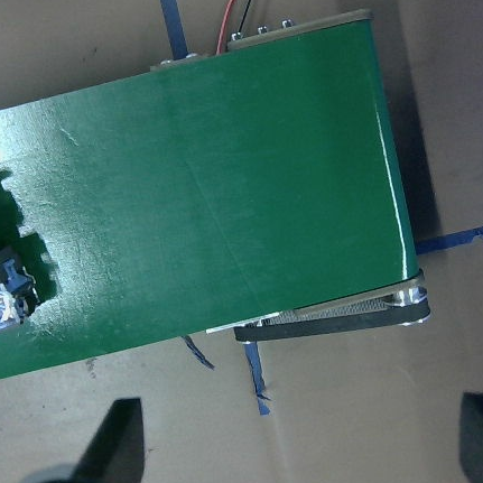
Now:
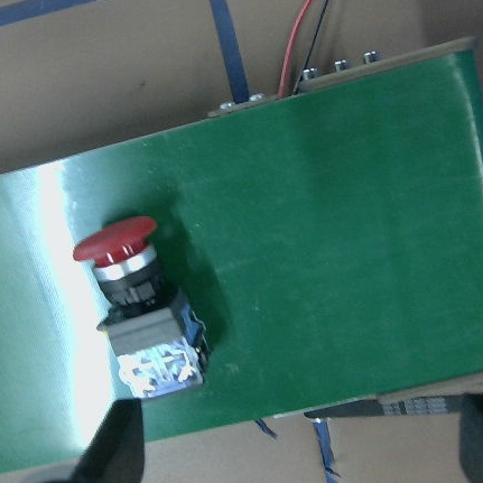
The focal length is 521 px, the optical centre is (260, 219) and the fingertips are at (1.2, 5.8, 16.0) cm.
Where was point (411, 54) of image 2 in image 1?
[319, 21]
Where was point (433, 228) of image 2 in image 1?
[335, 169]
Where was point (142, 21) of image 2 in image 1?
out of view
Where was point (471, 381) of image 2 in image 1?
[371, 297]
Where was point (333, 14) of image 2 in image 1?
out of view
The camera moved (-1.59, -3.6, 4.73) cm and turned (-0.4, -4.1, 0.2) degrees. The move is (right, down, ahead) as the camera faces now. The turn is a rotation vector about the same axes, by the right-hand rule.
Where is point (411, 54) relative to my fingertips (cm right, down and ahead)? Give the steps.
Same point in image 1: (319, 21)
Lens distortion: small
With the camera's turn undone = (319, 21) rotated by (0.4, 4.1, -0.2) degrees = (357, 14)
Parallax in x = 357 - 411 = -54 px
Pixels from centre = 357 - 260 = 97 px
Depth = (focal length * move right - pixels from centre * move ahead) / parallax = (521 * (-1.59) - 97 * 4.73) / (-54) = (-828.39 - 458.81) / (-54) = -1287.2 / (-54) = 23.8 cm
Right of the camera = (x - centre x) * depth / focal length = (411 - 260) * 23.8 / 521 = 6.9 cm
Down from the camera = (y - centre y) * depth / focal length = (54 - 219) * 23.8 / 521 = -7.5 cm
Offset = (right, down, depth) - fingertips = (6.9, -7.5, 23.8) - (1.2, 5.8, 16.0) = (5.7, -13.3, 7.8) cm
Between the fingers? no
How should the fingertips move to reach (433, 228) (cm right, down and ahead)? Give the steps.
Same point in image 1: (335, 169)
Lens distortion: small
With the camera's turn undone = (335, 169) rotated by (0.4, 4.1, -0.2) degrees = (373, 164)
Parallax in y = 164 - 228 = -64 px
Pixels from centre = 164 - 219 = -55 px
Depth = (focal length * move down - pixels from centre * move ahead) / parallax = (521 * (-3.6) - (-55) * 4.73) / (-64) = (-1875.6 - (-260.15)) / (-64) = -1615.45 / (-64) = 25.2 cm
Right of the camera = (x - centre x) * depth / focal length = (433 - 260) * 25.2 / 521 = 8.4 cm
Down from the camera = (y - centre y) * depth / focal length = (228 - 219) * 25.2 / 521 = 0.4 cm
Offset = (right, down, depth) - fingertips = (8.4, 0.4, 25.2) - (1.2, 5.8, 16.0) = (7.2, -5.4, 9.2) cm
Between the fingers? no
